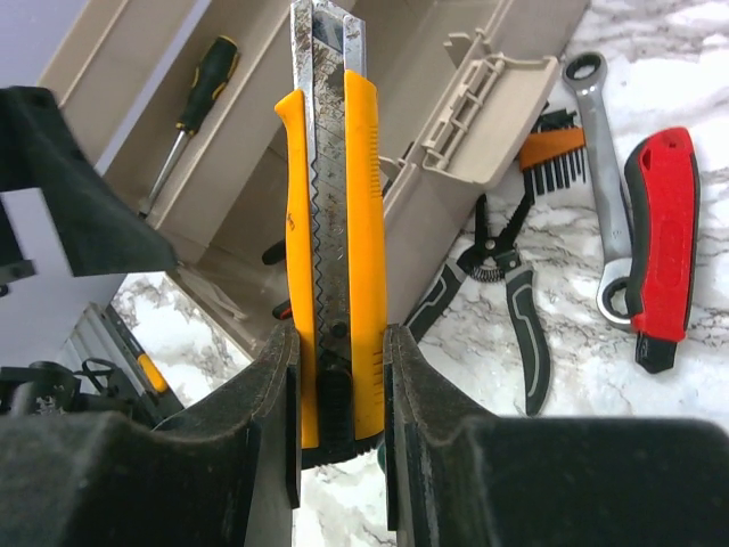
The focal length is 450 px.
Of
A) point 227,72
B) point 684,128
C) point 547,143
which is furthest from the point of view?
point 227,72

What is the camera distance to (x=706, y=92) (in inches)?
11.96

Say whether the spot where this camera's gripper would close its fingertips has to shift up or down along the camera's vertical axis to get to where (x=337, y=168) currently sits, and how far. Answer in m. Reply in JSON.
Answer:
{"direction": "up", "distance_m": 0.050}

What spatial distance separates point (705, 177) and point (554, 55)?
6.24 inches

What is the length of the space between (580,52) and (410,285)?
9.70 inches

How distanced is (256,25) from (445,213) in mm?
287

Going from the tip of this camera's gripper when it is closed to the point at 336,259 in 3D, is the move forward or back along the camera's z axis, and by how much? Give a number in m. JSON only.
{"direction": "back", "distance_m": 0.019}

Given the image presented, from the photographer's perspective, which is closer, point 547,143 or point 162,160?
point 547,143

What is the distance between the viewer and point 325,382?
130mm

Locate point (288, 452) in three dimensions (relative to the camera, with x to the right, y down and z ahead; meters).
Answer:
(-0.016, 0.037, 0.092)

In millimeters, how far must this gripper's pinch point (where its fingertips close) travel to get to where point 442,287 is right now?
216

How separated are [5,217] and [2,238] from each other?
1.2 cm

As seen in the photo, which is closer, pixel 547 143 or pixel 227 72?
pixel 547 143

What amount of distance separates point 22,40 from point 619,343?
763mm

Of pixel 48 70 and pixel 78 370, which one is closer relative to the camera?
pixel 48 70

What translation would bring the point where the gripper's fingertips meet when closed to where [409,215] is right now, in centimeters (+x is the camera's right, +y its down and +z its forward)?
(3.4, -6.0, 15.4)

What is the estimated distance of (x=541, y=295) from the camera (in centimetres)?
31.8

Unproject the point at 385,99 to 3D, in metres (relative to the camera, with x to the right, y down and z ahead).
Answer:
(0.020, -0.193, 0.489)

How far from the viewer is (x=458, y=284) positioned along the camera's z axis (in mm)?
355

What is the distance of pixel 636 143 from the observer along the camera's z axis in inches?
12.56

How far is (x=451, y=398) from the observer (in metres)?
0.083

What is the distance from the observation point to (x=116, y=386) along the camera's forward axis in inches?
23.20

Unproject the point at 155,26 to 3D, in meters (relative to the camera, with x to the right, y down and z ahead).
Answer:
(-0.185, -0.217, 0.385)

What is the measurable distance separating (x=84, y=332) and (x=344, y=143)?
0.764 metres

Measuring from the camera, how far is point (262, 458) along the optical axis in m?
0.070

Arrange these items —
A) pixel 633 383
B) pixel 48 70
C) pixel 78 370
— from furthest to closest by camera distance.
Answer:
pixel 78 370 → pixel 48 70 → pixel 633 383

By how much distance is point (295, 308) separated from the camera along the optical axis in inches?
5.31
